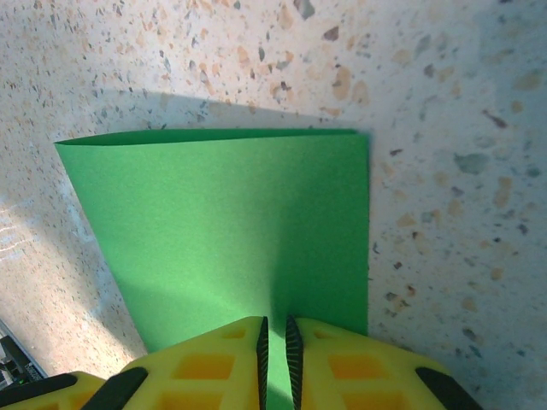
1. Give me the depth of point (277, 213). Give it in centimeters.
8.0 centimetres
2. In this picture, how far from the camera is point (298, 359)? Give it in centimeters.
7.7 centimetres
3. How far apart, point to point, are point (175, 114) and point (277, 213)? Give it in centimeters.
4.1 centimetres
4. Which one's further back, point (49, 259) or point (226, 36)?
point (49, 259)
